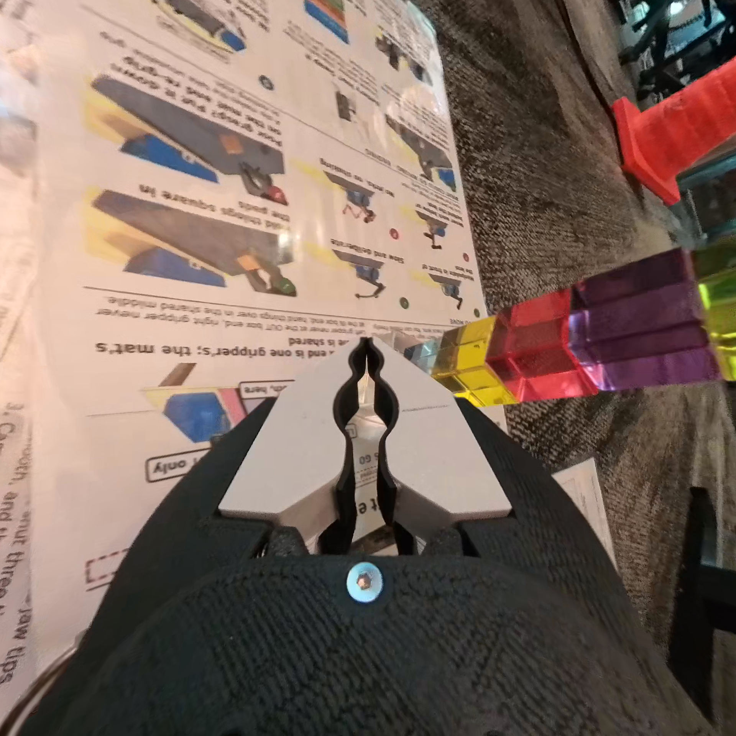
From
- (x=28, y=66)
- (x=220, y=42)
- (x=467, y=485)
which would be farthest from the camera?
(x=220, y=42)

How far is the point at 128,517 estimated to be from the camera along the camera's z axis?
10.2cm

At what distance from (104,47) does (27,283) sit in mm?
109

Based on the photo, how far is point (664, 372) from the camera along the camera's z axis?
92mm

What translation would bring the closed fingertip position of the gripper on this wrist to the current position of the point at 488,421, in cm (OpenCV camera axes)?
(3.5, 2.9, -6.5)

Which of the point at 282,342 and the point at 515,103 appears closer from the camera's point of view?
the point at 282,342

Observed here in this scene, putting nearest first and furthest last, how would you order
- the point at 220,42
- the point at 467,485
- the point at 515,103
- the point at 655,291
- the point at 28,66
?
the point at 467,485 → the point at 655,291 → the point at 28,66 → the point at 220,42 → the point at 515,103

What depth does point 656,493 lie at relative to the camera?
0.516 metres

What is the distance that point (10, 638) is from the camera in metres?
0.087

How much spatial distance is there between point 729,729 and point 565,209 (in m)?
0.918

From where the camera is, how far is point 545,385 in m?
0.117

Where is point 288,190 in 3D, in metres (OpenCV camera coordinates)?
(-0.045, -0.099, 0.173)

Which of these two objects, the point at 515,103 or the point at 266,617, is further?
the point at 515,103

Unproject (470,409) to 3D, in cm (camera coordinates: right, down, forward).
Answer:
(3.1, 1.2, 9.2)

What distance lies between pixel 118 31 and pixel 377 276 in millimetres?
158

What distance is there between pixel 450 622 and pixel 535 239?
1.470 feet

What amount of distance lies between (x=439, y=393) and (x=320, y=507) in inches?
1.96

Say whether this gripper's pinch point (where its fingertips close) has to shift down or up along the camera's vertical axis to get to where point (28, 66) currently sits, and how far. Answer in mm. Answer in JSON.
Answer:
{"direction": "up", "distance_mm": 96}

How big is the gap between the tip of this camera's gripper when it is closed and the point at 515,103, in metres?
0.510

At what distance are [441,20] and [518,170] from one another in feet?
0.591

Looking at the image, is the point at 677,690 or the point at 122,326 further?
the point at 122,326

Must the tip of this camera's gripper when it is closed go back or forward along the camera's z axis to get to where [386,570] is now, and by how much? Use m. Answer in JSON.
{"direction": "back", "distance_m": 0.102}

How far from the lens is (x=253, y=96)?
169 millimetres

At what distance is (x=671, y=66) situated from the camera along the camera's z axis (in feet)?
7.836

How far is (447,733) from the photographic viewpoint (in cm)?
3.7

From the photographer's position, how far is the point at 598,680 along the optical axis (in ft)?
0.133

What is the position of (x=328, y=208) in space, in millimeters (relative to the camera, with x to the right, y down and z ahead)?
(-24, -97, 189)
